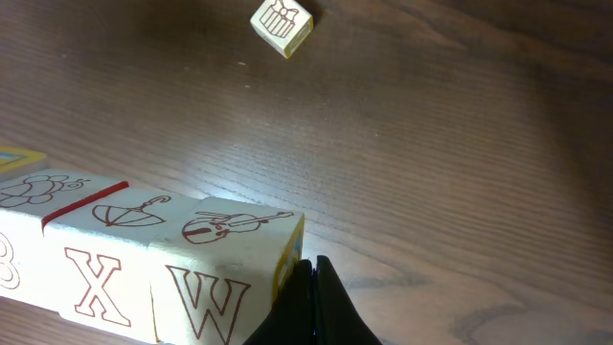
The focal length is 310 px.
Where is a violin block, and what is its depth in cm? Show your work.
Pixel: (224, 260)
Edge pixels: (150, 271), (291, 271)
Size in the image = 291 − 150 = 141 px
Physical size ≈ 3.6 cm
Distance = focal length × physical size / size in the image = 310 × 3.6 / 141 = 7.9 cm
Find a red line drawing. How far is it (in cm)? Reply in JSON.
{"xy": [224, 319], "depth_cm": 7.9}
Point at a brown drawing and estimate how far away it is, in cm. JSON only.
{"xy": [116, 216], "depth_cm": 9.1}
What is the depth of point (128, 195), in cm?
10.4
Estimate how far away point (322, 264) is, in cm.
8.7
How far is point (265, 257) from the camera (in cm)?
7.8
